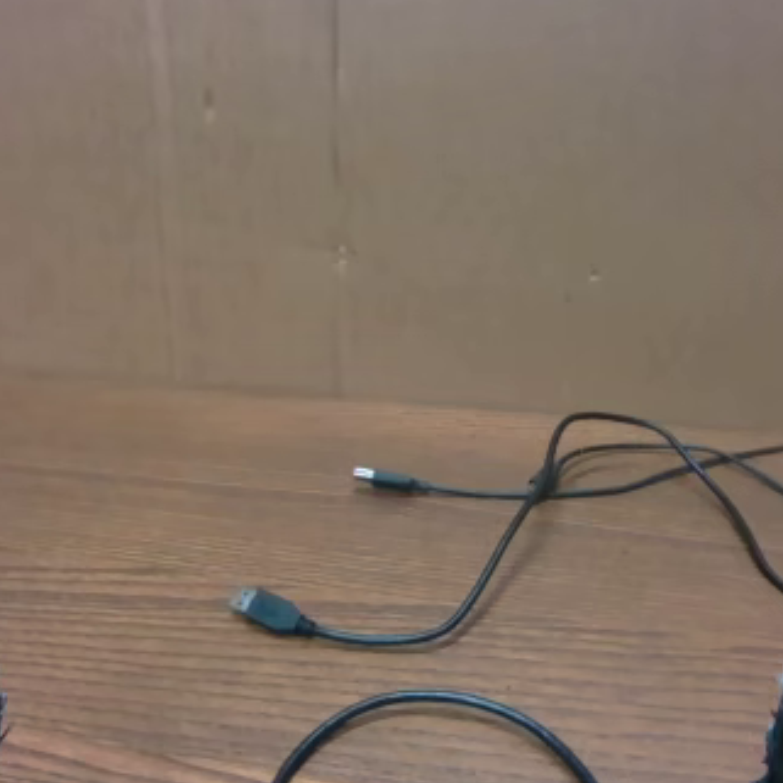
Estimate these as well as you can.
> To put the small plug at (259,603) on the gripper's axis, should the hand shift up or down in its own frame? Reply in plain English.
It's down.
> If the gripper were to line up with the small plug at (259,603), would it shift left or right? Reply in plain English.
The answer is left.
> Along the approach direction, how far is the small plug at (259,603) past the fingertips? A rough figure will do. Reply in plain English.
0.25 meters along the approach axis.
